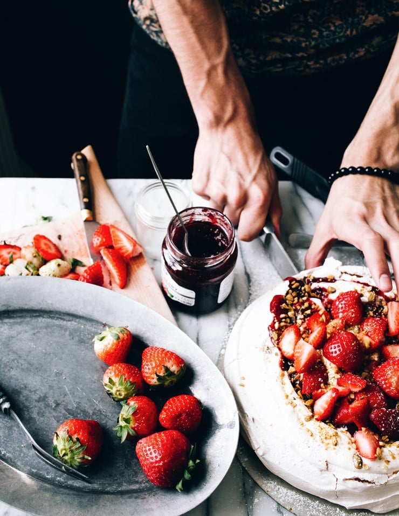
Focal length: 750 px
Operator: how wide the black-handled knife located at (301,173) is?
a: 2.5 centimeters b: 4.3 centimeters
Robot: a: 2.5 centimeters
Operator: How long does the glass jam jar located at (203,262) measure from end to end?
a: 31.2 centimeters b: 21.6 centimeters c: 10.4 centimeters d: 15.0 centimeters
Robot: c: 10.4 centimeters
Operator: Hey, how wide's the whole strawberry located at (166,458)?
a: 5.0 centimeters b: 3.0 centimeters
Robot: a: 5.0 centimeters
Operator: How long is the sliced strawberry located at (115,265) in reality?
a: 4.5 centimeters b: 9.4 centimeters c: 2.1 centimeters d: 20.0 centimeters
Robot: a: 4.5 centimeters
